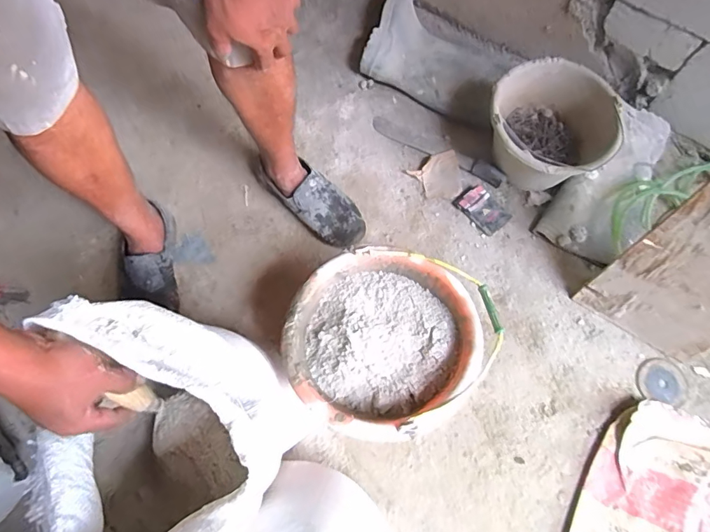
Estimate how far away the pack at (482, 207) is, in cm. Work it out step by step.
Opposite edges: (464, 191), (501, 228)
Actual size ≈ 10.8 cm
Size in the image = √((501 − 464)² + (228 − 191)²) = 52 px
Focal length ≈ 450 px
Depth = focal length × actual size / size in the image = 450 × 10.8 / 52 = 93.5 cm
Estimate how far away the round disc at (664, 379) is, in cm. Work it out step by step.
Opposite edges: (635, 382), (686, 383)
Actual size ≈ 9.3 cm
Size in the image = √((686 − 635)² + (383 − 382)²) = 51 px
Depth = focal length × actual size / size in the image = 450 × 9.3 / 51 = 82.1 cm
